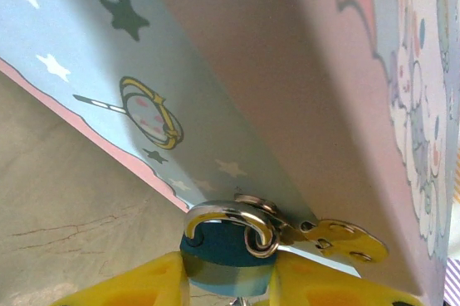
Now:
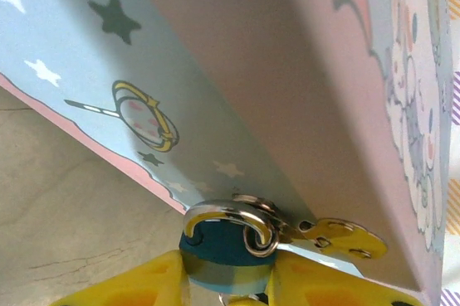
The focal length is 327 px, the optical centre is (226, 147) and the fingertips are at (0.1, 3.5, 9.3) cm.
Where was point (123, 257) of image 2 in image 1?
[117, 224]
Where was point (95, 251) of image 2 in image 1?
[85, 218]
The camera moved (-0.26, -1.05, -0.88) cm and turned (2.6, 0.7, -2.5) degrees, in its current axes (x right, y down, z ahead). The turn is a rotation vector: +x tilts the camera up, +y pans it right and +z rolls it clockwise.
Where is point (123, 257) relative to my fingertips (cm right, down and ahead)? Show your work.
In image 1: (117, 224)
Lens distortion: small
Corrected for the turn = (117, 224) rotated by (-2.6, -0.7, 2.5) degrees = (108, 235)
Shift in y = 235 − 257 = -22 px
Pixels from centre = 235 − 147 = 88 px
Depth = (focal length × move down − pixels from centre × move ahead) ÷ shift = (327 × (-1.05) − 88 × (-0.88)) ÷ (-22) = (-343.35 − (-77.44)) ÷ (-22) = -265.91 ÷ (-22) = 12.1 cm
Right of the camera = (x − centre x) × depth ÷ focal length = (123 − 226) × 12.1 ÷ 327 = -3.8 cm
Down from the camera = (y − centre y) × depth ÷ focal length = (257 − 147) × 12.1 ÷ 327 = 4.1 cm
From the fingertips = (right, down, depth) − fingertips = (-3.8, 4.1, 12.1) − (0.1, 3.5, 9.3) = (-3.9, 0.6, 2.8) cm
Is that point where the fingertips would close? no
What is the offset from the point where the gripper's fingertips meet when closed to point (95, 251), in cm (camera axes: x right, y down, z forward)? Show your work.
In image 1: (85, 218)
Lens distortion: small
Corrected for the turn = (85, 218) rotated by (-2.6, -0.7, 2.5) degrees = (75, 228)
Shift in y = 228 − 251 = -23 px
Pixels from centre = 228 − 147 = 81 px
Depth = (focal length × move down − pixels from centre × move ahead) ÷ shift = (327 × (-1.05) − 81 × (-0.88)) ÷ (-23) = (-343.35 − (-71.28)) ÷ (-23) = -272.07 ÷ (-23) = 11.8 cm
Right of the camera = (x − centre x) × depth ÷ focal length = (95 − 226) × 11.8 ÷ 327 = -4.7 cm
Down from the camera = (y − centre y) × depth ÷ focal length = (251 − 147) × 11.8 ÷ 327 = 3.8 cm
From the fingertips = (right, down, depth) − fingertips = (-4.7, 3.8, 11.8) − (0.1, 3.5, 9.3) = (-4.8, 0.3, 2.5) cm
Is that point where the fingertips would close? no
